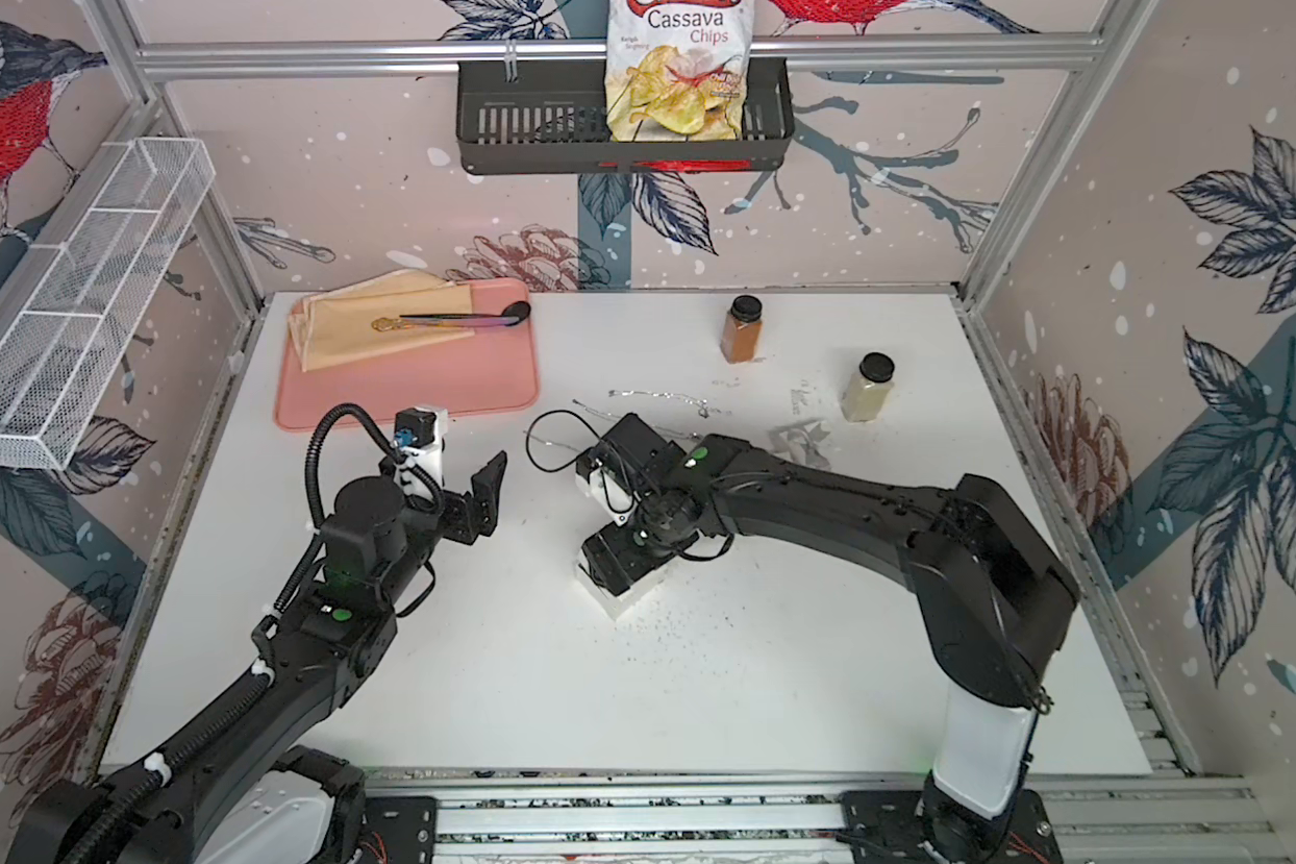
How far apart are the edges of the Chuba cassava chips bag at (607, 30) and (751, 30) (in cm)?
16.4
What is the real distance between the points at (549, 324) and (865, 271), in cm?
52.9
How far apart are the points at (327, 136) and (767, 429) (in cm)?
73.8
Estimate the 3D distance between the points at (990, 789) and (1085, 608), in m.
0.418
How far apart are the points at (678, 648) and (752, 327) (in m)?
0.451
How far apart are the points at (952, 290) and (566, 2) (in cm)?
79.0
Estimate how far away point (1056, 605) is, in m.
0.507
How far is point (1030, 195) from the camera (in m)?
1.103
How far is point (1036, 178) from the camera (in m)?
1.074
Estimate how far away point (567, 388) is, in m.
1.104
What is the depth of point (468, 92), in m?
0.935
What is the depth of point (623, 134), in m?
0.898
